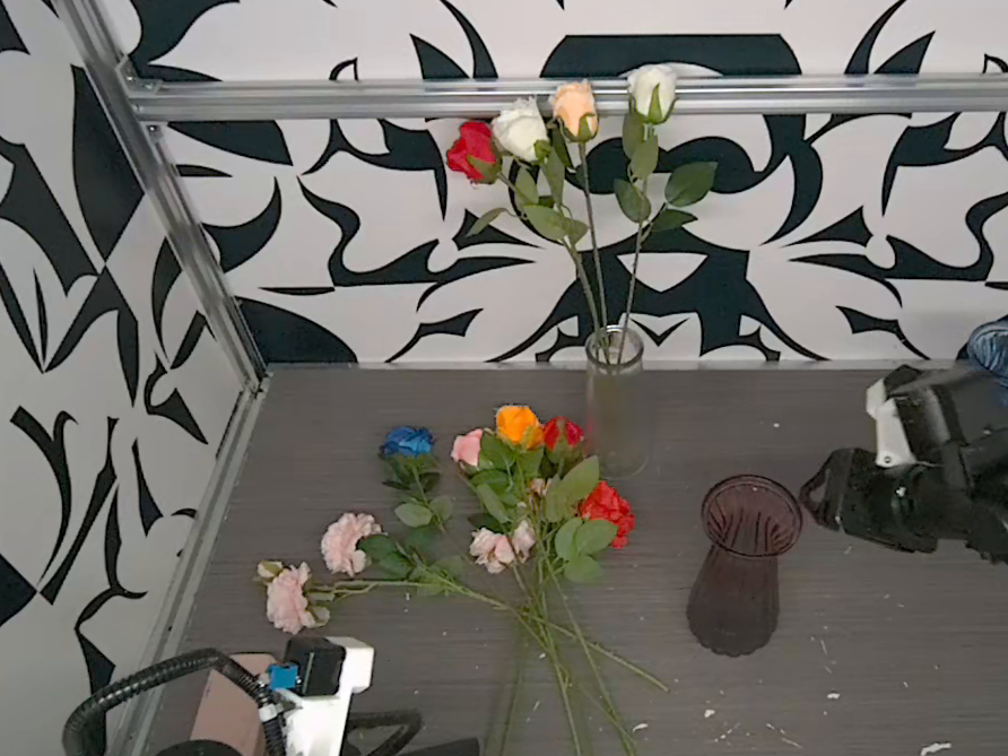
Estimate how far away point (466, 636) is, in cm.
97.2
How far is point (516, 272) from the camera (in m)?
1.159
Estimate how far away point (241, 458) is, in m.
1.187
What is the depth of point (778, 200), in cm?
108.1
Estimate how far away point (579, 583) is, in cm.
100.6
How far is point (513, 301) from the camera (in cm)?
119.7
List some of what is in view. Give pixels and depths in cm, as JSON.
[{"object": "peach rose stem", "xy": [575, 106], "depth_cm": 88.4}]
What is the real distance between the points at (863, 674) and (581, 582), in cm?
33.4
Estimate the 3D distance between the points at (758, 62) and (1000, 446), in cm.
58.2
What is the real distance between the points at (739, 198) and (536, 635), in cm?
59.8
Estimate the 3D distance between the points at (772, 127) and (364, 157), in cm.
49.0
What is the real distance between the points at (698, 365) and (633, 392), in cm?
28.3
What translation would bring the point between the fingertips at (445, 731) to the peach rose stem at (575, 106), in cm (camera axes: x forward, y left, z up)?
25.7, -8.1, 56.2
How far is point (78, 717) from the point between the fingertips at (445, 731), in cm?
27.6
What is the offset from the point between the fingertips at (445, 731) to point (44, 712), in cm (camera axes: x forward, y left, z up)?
-23.4, 13.6, 8.4
